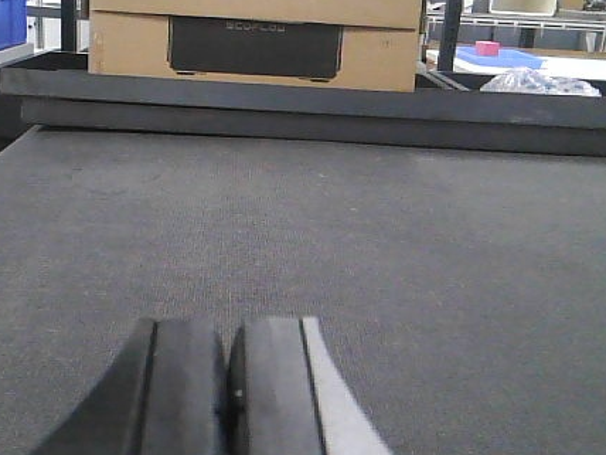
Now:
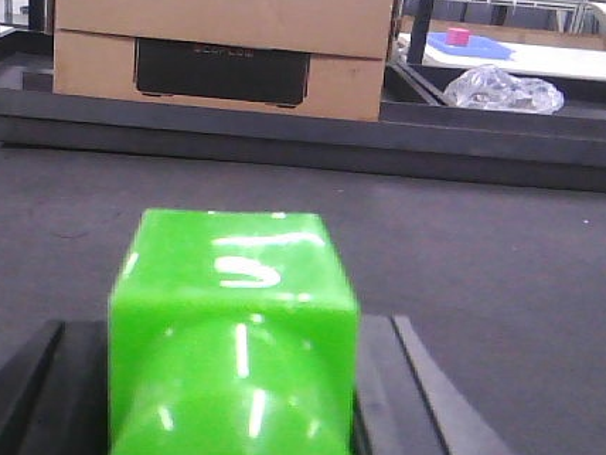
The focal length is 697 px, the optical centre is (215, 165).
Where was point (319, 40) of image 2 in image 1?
[351, 11]
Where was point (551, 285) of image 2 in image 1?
out of view
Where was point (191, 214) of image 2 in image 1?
moved
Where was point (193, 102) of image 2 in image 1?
[226, 80]
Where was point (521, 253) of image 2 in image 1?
[572, 204]
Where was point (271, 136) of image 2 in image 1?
[306, 110]
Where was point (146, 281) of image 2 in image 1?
moved
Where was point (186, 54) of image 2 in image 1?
[218, 31]
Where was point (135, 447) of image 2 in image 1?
out of view
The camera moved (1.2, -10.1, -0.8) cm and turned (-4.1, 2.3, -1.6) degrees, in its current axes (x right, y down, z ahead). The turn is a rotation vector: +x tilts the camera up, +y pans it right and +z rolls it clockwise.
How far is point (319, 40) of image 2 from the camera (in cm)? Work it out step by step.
Same point in image 1: (351, 11)
Lens distortion: small
Corrected for the turn = (351, 11) rotated by (4.1, -2.3, 1.6) degrees = (329, -37)
Parallax in y = -37 - 40 = -77 px
Pixels from centre = -37 - 165 = -202 px
Depth = (focal length * move down - pixels from centre * move ahead) / parallax = (697 * (-10.1) - (-202) * (-0.8)) / (-77) = (-7039.7 - 161.6) / (-77) = -7201.3 / (-77) = 93.5 cm
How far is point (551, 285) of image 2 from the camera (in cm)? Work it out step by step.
Same point in image 1: out of view, so can't triangulate
Depth by eye: about 72.4 cm
